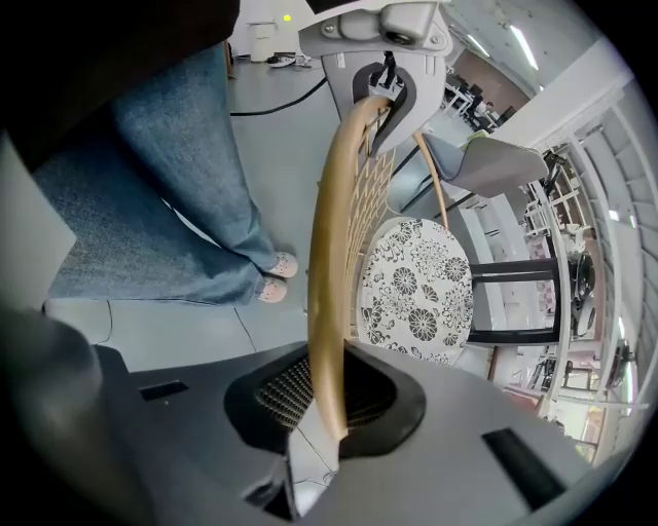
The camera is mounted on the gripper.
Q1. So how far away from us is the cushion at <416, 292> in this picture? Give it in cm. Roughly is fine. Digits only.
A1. 38

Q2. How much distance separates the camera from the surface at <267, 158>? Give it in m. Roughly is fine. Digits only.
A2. 0.92

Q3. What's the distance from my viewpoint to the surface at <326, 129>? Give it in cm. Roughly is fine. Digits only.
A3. 109

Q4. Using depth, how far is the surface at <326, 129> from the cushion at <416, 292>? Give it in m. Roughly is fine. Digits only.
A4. 1.44

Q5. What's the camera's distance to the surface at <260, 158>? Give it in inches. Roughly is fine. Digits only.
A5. 36

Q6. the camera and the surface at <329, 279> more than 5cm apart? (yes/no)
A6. Yes

